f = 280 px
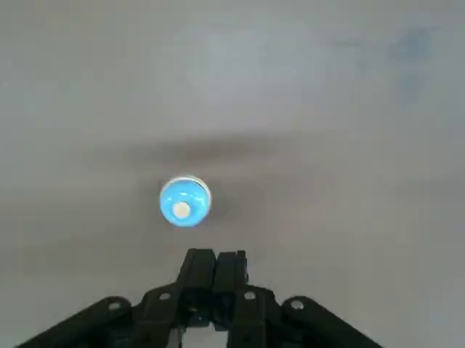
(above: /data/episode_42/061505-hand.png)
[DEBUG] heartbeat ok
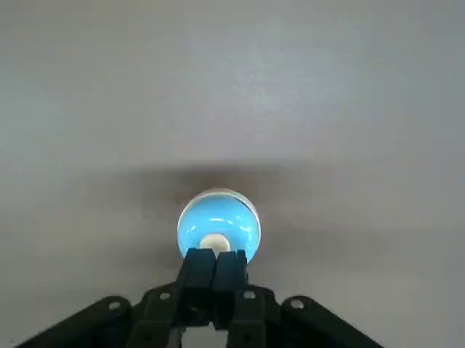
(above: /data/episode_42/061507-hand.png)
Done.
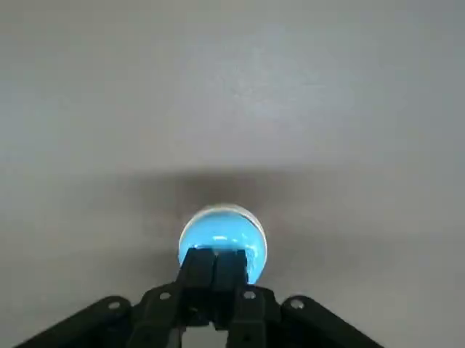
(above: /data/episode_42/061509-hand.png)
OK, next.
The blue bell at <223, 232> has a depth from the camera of 179 mm.
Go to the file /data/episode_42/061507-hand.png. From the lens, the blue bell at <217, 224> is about 189 mm away.
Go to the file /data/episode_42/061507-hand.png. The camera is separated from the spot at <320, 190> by 216 mm.
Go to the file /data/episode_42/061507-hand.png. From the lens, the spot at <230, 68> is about 204 mm away.
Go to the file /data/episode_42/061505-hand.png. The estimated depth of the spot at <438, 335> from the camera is 433 mm.
